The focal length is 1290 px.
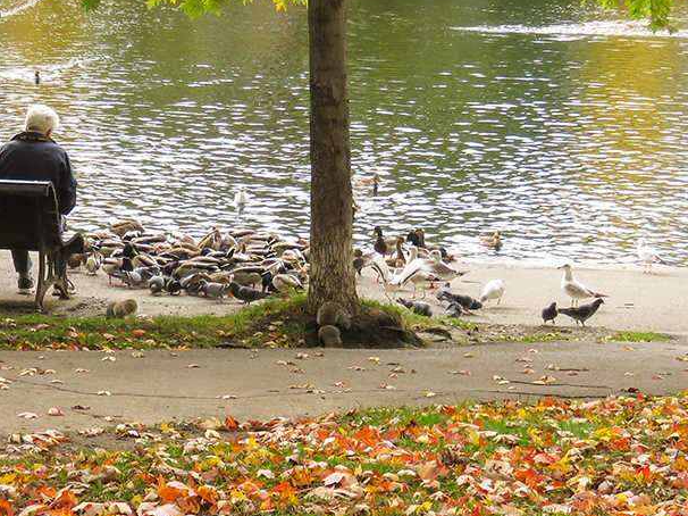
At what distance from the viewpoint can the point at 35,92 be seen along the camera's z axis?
120 feet

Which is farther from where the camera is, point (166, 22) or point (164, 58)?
point (166, 22)

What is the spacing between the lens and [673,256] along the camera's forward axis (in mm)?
21567

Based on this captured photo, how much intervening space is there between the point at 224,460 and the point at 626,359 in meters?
5.61

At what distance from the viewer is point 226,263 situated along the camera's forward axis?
1717 centimetres

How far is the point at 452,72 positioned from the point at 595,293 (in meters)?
26.8

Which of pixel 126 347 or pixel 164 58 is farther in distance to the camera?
pixel 164 58

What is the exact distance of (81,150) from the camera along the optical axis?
28211 mm

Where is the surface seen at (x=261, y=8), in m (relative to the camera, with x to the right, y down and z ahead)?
(-4.36, -12.84, 68.10)

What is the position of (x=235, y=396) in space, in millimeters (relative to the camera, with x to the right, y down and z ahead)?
(-780, 993, 9216)

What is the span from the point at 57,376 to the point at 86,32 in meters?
45.2

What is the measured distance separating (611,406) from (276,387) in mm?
2429

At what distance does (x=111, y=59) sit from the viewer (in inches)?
1734

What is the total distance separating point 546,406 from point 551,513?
125 inches

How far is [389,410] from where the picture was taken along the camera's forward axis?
29.0ft

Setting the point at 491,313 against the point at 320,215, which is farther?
the point at 491,313

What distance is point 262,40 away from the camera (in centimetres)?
5180

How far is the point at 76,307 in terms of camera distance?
1354 cm

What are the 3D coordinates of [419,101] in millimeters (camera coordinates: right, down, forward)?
(2045, -4315, 37027)

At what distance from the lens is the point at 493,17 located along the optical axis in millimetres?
60550

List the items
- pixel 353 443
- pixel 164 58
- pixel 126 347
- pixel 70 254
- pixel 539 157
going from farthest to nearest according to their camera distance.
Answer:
1. pixel 164 58
2. pixel 539 157
3. pixel 70 254
4. pixel 126 347
5. pixel 353 443

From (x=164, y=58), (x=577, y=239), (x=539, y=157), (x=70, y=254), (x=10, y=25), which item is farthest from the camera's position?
(x=10, y=25)

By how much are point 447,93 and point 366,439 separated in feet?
103
